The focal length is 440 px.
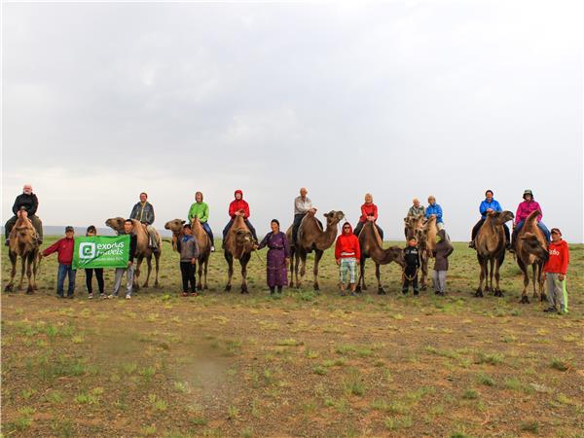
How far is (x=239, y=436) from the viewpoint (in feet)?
17.0

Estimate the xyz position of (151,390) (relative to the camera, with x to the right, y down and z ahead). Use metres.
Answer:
(-2.05, 2.50, 6.36)

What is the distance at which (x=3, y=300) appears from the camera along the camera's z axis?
1281cm

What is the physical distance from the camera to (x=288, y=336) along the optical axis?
9289 millimetres

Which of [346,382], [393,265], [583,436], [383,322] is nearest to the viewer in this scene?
[583,436]

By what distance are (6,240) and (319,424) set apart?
13433 mm

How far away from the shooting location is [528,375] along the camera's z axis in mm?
7027

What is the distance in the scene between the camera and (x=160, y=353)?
7895 mm

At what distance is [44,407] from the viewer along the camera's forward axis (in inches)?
231

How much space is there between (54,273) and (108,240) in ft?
25.8

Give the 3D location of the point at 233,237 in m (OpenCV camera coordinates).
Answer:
(-2.02, 0.62, 14.96)

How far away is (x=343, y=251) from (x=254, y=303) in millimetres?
3636

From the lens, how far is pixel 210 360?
7684 millimetres

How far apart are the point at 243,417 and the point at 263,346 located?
275cm

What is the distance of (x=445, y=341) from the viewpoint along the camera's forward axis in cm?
906

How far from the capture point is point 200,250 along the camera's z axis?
591 inches

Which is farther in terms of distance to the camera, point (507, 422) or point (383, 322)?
point (383, 322)

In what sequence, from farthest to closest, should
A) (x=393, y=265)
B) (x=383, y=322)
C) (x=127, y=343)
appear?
(x=393, y=265) → (x=383, y=322) → (x=127, y=343)

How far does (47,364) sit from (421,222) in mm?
12235

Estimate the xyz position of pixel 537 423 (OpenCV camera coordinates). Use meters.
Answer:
(3.07, 2.56, 5.44)

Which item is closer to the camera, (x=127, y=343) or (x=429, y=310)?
(x=127, y=343)

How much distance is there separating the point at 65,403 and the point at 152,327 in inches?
149

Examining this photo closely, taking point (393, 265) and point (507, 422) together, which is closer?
point (507, 422)
